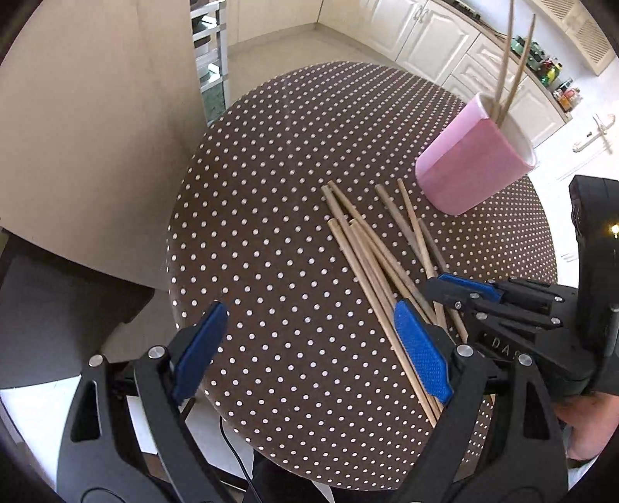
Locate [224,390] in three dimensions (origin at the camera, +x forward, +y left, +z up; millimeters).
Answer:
(128, 58, -101)

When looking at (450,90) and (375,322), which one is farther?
(450,90)

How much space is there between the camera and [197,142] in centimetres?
29.4

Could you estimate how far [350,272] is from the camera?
0.169 m

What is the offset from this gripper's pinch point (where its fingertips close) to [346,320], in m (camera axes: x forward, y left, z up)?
(0.028, -0.025, -0.022)

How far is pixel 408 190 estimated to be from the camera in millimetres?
204

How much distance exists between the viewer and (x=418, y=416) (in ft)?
0.471

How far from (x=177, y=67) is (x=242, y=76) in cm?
121.2

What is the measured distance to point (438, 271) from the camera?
0.185 m

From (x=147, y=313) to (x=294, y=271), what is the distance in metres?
0.826

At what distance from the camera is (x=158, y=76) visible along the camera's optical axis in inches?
6.23

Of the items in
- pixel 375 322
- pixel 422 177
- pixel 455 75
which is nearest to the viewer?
pixel 375 322

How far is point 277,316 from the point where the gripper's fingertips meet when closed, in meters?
0.034

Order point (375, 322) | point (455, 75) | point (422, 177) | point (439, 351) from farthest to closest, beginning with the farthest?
point (455, 75) → point (422, 177) → point (375, 322) → point (439, 351)

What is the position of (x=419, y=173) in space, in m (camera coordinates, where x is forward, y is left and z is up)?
(0.208, -0.104, 0.062)

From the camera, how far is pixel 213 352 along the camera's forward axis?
88 millimetres

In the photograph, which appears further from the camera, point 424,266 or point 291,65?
point 291,65

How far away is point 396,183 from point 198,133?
0.265m

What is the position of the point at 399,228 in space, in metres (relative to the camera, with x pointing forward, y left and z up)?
(0.189, -0.073, 0.009)

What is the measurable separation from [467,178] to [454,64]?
166.3 cm

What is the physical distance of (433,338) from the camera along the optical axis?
78 mm

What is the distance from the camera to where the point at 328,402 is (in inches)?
5.41

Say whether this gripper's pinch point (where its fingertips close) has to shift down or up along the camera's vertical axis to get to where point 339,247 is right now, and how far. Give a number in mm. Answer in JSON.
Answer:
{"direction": "up", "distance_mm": 28}

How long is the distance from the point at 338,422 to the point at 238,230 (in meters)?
0.157

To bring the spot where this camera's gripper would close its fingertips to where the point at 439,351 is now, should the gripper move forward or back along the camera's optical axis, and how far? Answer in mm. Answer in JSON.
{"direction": "back", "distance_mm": 59}

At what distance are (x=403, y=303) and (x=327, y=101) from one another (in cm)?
20.9

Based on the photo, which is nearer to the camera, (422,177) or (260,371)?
(260,371)
